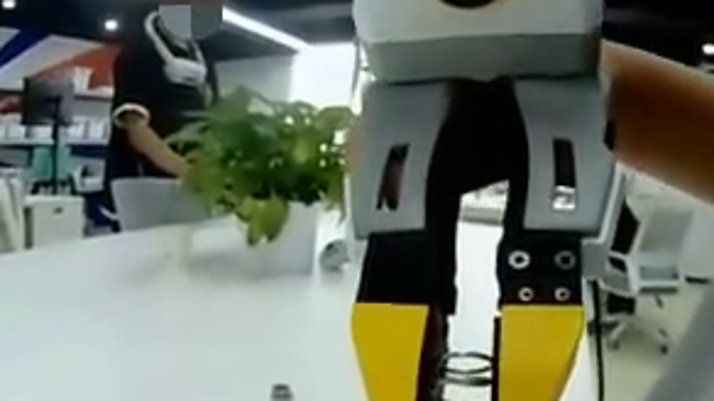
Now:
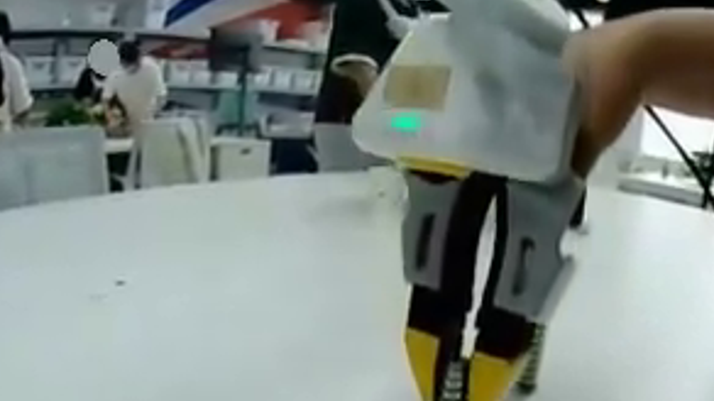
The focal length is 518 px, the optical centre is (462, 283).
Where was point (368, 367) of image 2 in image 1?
out of view
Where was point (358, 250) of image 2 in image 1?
[141, 320]
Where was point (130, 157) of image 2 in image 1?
out of view
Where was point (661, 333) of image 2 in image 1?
hidden
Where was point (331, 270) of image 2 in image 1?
[111, 346]
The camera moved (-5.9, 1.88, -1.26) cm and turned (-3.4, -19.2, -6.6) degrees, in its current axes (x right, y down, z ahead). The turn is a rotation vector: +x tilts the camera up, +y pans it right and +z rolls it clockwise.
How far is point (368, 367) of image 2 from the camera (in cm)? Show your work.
In image 1: out of view, so can't triangulate
Estimated depth: about 35.8 cm
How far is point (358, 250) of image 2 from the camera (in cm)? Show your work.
In image 1: (141, 320)
Lens distortion: too large to triangulate
Estimated depth: about 66.7 cm
